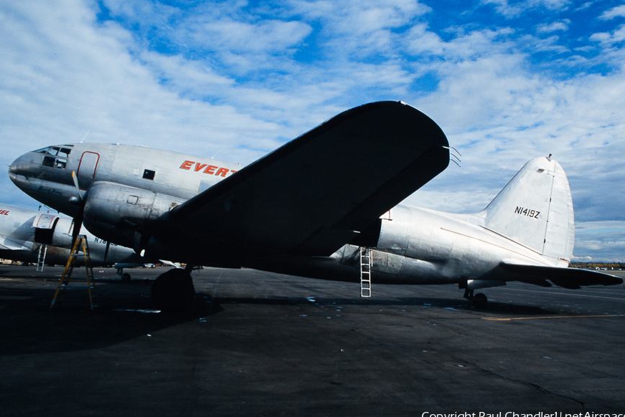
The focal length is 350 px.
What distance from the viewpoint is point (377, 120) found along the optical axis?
5457mm

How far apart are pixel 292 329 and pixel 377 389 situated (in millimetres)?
3376

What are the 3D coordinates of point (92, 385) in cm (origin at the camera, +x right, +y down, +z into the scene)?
(-223, 180, 357)

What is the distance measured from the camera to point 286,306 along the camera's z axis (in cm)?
1058

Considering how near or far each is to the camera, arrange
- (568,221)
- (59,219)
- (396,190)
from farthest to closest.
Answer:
(59,219) → (568,221) → (396,190)

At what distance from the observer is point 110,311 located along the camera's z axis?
840 centimetres

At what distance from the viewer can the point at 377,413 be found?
123 inches

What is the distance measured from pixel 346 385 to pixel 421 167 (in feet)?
13.8

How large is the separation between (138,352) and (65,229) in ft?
65.8

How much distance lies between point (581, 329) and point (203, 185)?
9476mm

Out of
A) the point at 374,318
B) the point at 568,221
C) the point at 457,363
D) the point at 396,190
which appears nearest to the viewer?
the point at 457,363

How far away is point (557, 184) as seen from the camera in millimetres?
12256

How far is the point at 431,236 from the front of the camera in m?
10.1

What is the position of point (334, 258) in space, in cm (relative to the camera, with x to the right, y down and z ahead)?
(57, 132, 934)

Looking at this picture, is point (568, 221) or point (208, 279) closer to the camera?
point (568, 221)

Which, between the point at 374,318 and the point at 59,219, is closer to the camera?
the point at 374,318

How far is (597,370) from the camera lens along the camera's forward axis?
4.67m

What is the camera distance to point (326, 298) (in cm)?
1357

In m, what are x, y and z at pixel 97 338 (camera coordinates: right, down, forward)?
(-3.40, 2.06, 5.58)

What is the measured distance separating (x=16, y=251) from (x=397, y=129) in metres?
24.5

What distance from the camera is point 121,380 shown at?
374cm

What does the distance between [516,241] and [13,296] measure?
15.8m

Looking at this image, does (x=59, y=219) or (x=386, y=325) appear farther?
(x=59, y=219)
